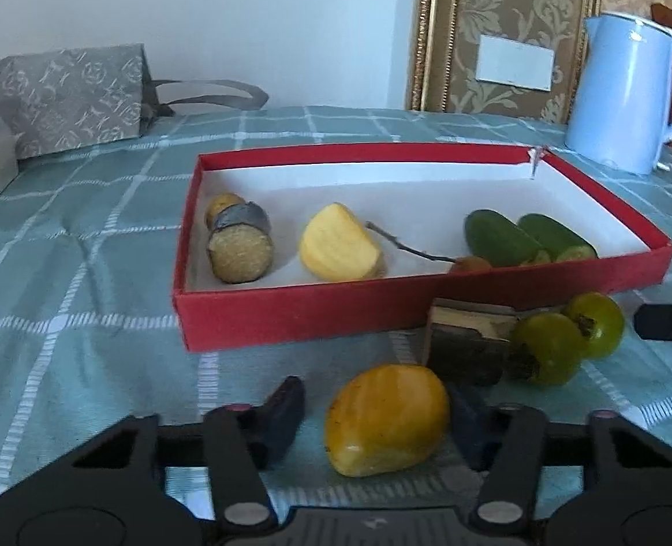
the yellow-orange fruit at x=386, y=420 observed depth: 136 millimetres.
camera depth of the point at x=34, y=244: 266 millimetres.
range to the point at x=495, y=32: 675 millimetres.
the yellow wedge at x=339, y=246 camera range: 231 millimetres.
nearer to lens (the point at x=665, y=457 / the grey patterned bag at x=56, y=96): The point at x=665, y=457.
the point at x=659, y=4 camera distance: 681 millimetres.
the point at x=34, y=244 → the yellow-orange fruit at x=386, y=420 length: 285 millimetres.
